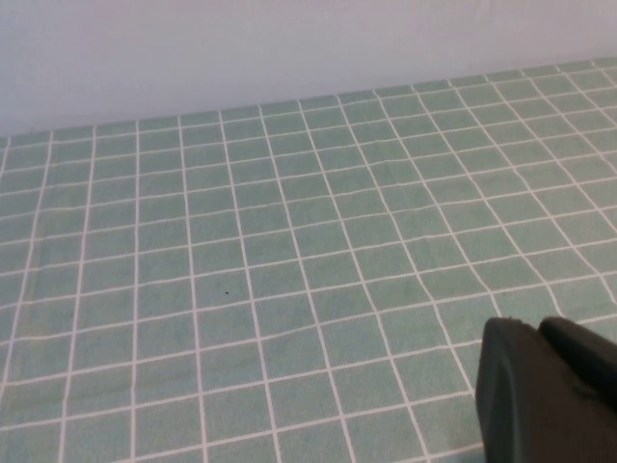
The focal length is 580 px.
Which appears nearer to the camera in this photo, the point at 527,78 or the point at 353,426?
the point at 353,426

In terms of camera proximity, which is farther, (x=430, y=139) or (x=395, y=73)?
(x=395, y=73)

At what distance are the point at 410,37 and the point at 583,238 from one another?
32.0 centimetres

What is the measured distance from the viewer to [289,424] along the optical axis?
0.407 m

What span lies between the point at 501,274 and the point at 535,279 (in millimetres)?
27

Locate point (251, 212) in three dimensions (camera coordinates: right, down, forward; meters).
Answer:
(-0.053, -0.026, 0.574)

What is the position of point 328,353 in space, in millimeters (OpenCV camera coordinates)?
(18, 88, 448)

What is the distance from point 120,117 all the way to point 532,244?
0.484 metres

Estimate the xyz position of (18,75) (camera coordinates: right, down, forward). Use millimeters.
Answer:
(-314, -180, 644)

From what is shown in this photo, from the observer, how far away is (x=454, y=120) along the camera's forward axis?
0.674 metres

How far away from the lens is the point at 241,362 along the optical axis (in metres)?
0.446

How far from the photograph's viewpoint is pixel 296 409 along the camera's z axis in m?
0.415

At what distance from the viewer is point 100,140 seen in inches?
26.76

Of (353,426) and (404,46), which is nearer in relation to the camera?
(353,426)

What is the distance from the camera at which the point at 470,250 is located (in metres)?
0.521

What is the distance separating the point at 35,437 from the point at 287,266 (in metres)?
0.234

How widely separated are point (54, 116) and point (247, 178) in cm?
25.6

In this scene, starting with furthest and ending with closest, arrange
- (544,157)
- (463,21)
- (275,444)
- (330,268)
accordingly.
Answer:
(463,21)
(544,157)
(330,268)
(275,444)

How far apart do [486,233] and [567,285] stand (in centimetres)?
8.3

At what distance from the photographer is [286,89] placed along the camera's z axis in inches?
28.15

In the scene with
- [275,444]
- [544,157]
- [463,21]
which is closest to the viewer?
[275,444]

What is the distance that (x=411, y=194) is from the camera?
581 mm

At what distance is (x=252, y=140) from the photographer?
0.665 m
